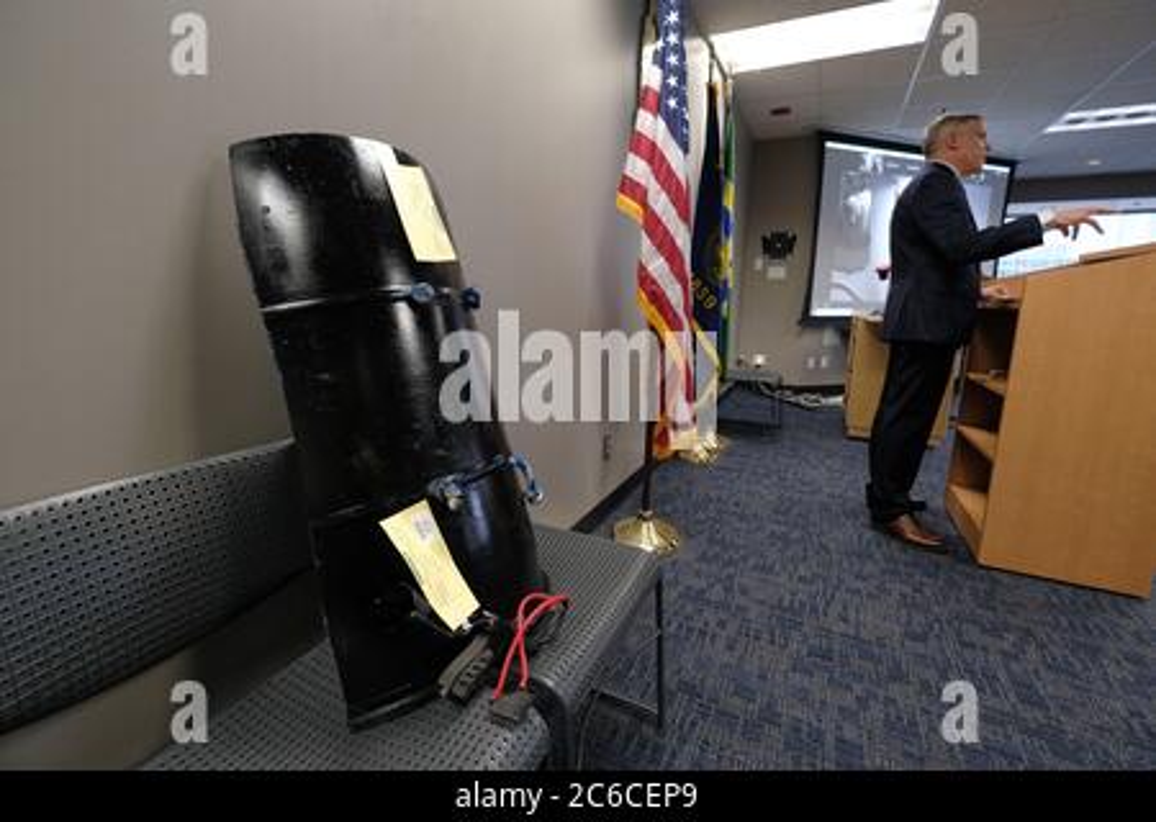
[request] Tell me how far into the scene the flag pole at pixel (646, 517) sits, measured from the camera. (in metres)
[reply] 2.554 metres
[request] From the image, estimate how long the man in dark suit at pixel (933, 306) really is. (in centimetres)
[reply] 158.1 centimetres
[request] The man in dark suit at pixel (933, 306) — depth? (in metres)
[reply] 2.329 metres
